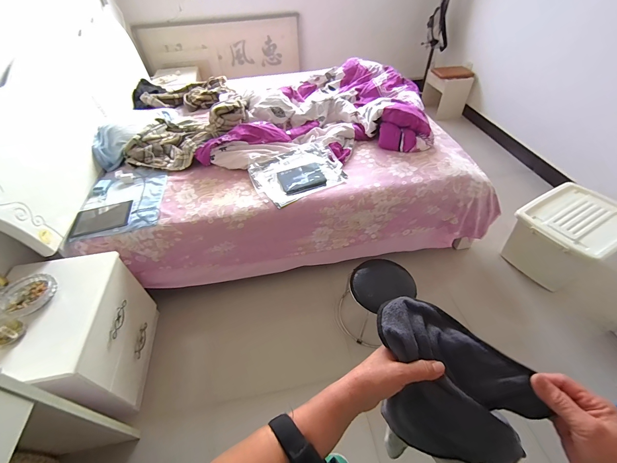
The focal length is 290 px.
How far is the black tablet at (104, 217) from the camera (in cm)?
127.9
